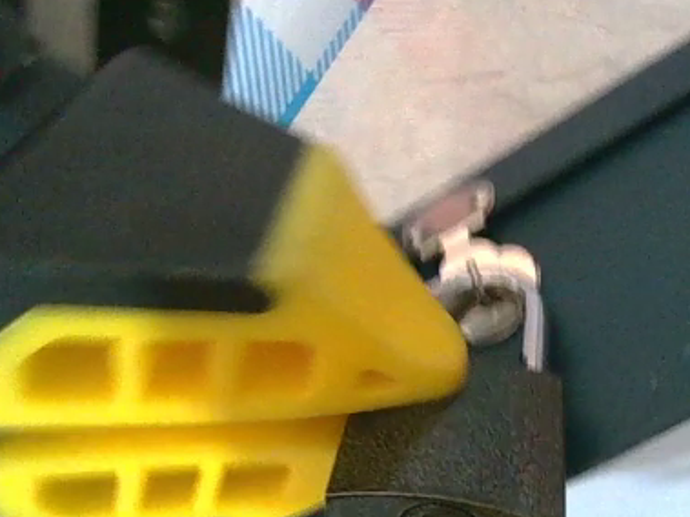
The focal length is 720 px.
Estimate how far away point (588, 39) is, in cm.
40.1
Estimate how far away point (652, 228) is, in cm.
13.2
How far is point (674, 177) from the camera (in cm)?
13.6
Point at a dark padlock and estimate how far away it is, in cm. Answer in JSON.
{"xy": [470, 463], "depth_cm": 9.5}
